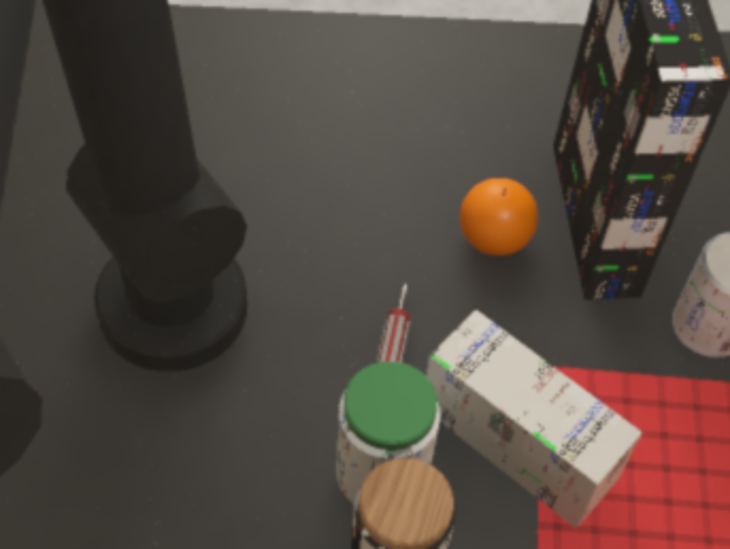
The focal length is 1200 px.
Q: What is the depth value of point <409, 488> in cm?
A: 90.0 centimetres.
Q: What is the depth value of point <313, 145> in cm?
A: 128.1 centimetres.
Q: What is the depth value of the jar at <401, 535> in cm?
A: 87.9 centimetres.
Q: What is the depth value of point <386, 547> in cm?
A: 89.0 centimetres.
